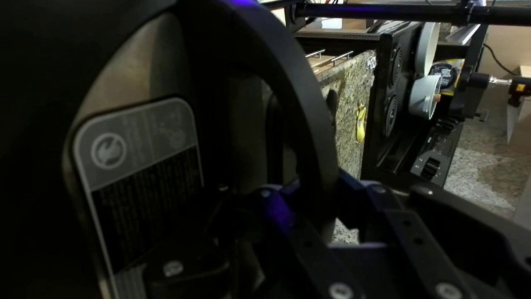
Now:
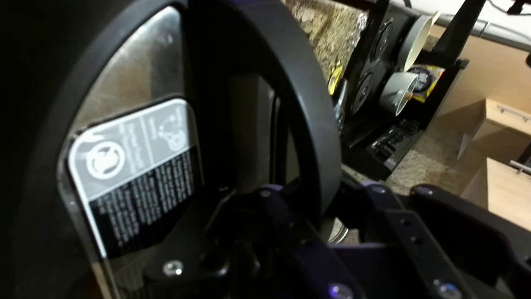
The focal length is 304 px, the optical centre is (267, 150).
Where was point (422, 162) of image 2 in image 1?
[471, 159]
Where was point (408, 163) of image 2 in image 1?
[457, 166]
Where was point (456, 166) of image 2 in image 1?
[508, 152]
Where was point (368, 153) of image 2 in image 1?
[413, 174]
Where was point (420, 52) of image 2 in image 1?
[436, 51]
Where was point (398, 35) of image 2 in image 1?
[409, 48]
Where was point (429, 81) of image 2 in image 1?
[454, 74]
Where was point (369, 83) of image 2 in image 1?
[394, 105]
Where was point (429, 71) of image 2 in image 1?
[450, 65]
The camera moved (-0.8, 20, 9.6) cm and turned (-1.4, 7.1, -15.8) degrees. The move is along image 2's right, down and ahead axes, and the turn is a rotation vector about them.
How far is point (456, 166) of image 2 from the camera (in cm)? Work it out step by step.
In image 1: (508, 152)
Lens distortion: small
With the camera's turn undone = (508, 152) rotated by (1.4, -7.1, 15.8) degrees = (444, 200)
Shift in y = 200 - 166 = 34 px
Pixels from centre = 200 - 150 = 50 px
Depth = (focal length * move down - pixels from centre * move ahead) / shift = (304 * 20 - 50 * 9.6) / 34 = (6080 - 480) / 34 = 5600 / 34 = 164.7 cm
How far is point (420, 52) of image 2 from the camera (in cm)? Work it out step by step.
In image 1: (436, 51)
Lens distortion: small
With the camera's turn undone = (436, 51) rotated by (1.4, -7.1, 15.8) degrees = (411, 91)
Shift in y = 91 - 52 = 39 px
Pixels from centre = 91 - 150 = -59 px
Depth = (focal length * move down - pixels from centre * move ahead) / shift = (304 * 20 - (-59) * 9.6) / 39 = (6080 - (-566.4)) / 39 = 6646.4 / 39 = 170.4 cm
